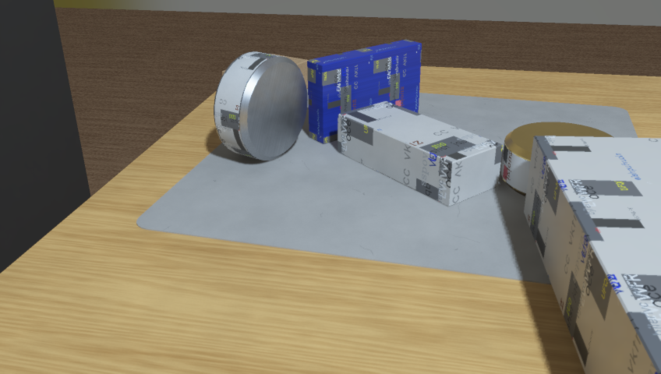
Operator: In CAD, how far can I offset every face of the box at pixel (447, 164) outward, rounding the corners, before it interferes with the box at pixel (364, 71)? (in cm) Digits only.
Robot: 2.2
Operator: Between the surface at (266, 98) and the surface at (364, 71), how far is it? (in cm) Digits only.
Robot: 10.6
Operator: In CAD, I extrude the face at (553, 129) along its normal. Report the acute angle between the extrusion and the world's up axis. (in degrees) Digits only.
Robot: 0
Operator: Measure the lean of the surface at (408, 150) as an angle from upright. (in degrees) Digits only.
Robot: 0
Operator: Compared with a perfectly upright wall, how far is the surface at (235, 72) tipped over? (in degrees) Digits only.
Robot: 54
